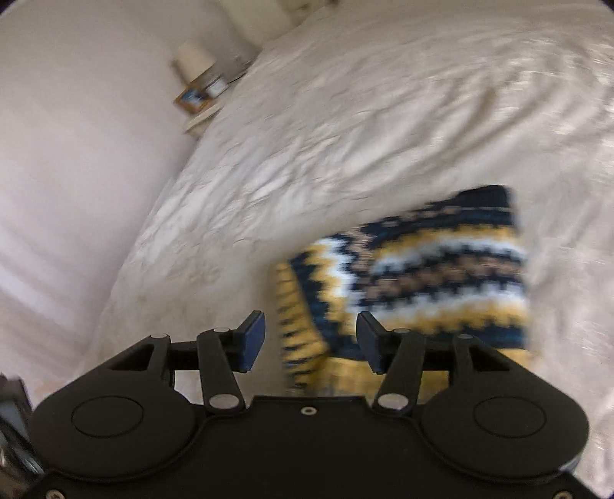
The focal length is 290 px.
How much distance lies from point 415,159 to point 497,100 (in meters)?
0.17

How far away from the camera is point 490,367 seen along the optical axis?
7.0cm

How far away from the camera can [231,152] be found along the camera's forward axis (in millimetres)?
607

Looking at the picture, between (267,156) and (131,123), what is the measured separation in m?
1.15

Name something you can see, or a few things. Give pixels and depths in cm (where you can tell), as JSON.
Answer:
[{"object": "pale wall", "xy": [76, 152], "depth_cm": 89.9}, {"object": "small knitted sweater", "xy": [422, 276]}, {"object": "white bedspread", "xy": [345, 114], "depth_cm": 45.5}]

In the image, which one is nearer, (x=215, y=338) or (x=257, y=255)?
(x=215, y=338)

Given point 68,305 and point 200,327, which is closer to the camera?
point 200,327

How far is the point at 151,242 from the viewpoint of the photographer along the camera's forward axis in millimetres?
567

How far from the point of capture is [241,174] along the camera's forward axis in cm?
52.5

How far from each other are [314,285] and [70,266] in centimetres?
120.4

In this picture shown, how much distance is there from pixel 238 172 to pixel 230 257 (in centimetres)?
21.2

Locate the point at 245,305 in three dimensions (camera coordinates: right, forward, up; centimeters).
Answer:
(-8.0, 34.3, -6.3)

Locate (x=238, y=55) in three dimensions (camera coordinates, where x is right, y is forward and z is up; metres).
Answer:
(-0.418, 1.323, 1.166)

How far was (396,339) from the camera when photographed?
0.305 feet

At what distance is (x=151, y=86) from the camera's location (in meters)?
1.20

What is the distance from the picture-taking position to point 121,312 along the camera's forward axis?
0.48 m

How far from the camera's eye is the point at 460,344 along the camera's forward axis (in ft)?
0.26

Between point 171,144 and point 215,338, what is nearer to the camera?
point 215,338
